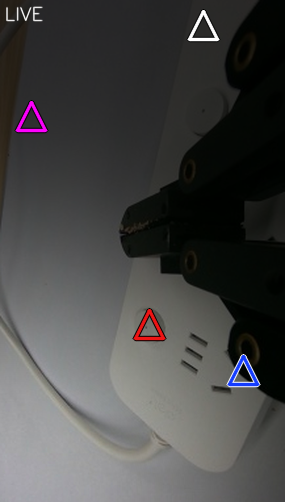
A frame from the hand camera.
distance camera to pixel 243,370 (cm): 5.7
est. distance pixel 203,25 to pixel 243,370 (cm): 10.2
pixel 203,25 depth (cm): 9.2
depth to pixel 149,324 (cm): 11.6
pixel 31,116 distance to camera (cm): 21.9
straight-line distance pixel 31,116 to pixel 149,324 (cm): 18.9
